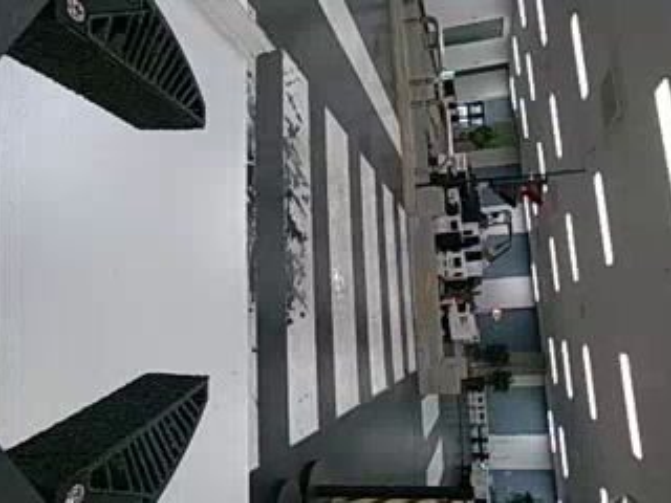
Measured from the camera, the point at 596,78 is 561cm away.
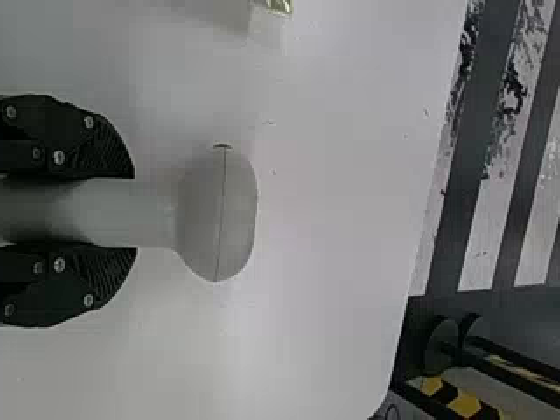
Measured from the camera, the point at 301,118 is 28cm away.
